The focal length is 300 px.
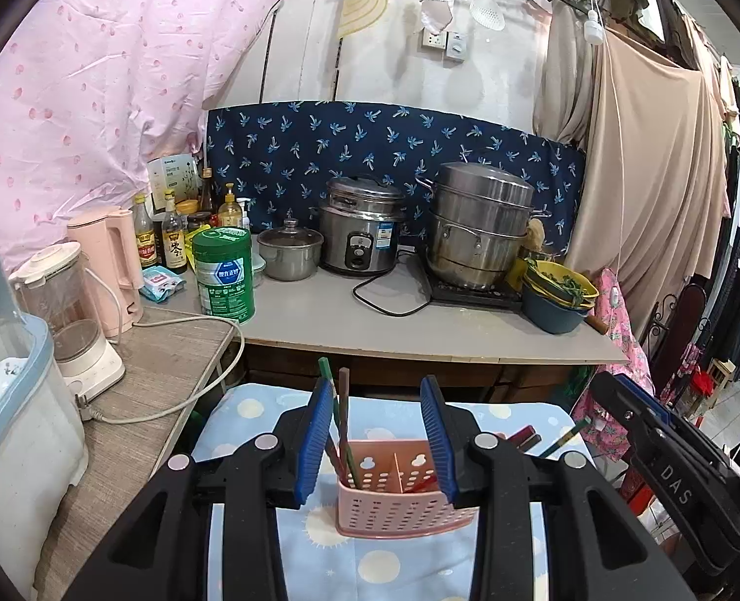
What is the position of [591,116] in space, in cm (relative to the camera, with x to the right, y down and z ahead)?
(83.4, -70.5, 75.4)

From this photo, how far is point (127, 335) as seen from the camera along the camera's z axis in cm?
47.5

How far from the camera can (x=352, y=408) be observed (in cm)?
50.5

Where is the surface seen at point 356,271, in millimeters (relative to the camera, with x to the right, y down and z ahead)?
(-39, -82, 865)

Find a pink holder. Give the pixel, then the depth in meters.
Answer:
(400, 508), 0.252 meters

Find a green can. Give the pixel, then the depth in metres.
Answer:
(223,274), 0.544 metres

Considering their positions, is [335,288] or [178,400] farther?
[335,288]

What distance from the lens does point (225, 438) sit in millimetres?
406

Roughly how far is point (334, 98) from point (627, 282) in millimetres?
1457

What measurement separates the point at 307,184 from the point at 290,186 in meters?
0.07

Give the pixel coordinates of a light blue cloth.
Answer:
(375, 577)

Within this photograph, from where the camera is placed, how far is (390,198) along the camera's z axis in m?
0.81

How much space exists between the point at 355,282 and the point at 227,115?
79.0 cm

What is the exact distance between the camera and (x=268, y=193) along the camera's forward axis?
1060 mm

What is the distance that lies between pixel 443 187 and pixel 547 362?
0.52 metres

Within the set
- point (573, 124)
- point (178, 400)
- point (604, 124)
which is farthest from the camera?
point (573, 124)

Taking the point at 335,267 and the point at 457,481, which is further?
the point at 335,267

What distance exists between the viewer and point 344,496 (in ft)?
0.81

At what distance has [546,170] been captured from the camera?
0.93 m

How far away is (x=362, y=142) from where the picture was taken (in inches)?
36.96
